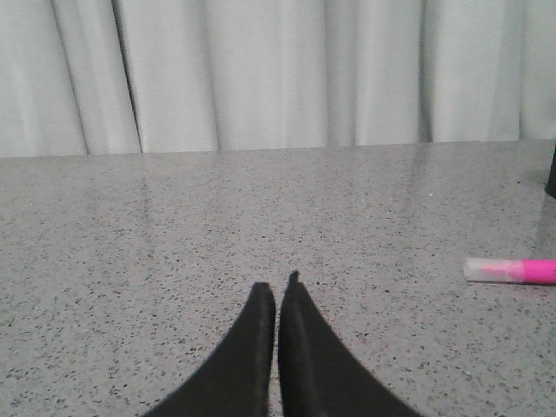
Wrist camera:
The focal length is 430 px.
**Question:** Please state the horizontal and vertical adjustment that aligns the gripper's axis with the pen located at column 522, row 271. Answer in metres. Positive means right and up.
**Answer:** +0.165, -0.079

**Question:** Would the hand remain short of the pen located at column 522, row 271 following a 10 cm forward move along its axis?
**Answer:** Yes.

